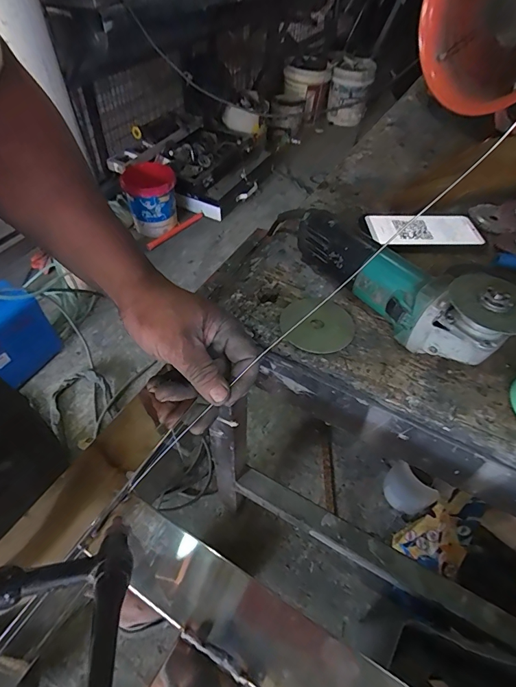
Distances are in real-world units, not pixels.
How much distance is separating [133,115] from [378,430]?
1.758 metres

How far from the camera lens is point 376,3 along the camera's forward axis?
216.9cm

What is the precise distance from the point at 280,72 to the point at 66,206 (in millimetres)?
2108

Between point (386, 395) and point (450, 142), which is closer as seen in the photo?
point (386, 395)

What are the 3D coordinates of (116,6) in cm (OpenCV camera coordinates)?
(-36.5, -87.4, 101.1)

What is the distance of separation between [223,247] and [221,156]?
0.460 m

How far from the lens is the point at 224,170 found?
175.9 centimetres

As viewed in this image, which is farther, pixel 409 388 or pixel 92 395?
pixel 92 395

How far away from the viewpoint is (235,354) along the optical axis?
1.043 feet

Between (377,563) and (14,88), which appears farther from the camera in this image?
(377,563)

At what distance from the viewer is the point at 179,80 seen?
1.719 m

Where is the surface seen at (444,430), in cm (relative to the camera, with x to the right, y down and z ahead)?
(17.9, 8.4, 37.5)

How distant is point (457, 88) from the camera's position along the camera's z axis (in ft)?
2.283

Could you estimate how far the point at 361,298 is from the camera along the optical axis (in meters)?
0.439

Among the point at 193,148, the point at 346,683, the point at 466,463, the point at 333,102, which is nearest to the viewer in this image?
the point at 346,683

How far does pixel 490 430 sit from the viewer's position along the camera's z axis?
0.365m

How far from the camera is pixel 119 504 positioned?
0.304 metres

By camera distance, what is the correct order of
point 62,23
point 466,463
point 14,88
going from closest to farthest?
point 14,88, point 466,463, point 62,23

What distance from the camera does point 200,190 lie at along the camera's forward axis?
1.584 metres

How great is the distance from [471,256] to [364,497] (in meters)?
0.730

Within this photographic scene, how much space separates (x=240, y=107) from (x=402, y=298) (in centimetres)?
170.3

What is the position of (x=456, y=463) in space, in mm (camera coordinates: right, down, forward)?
(197, 119, 387)

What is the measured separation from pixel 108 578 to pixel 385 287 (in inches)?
13.52
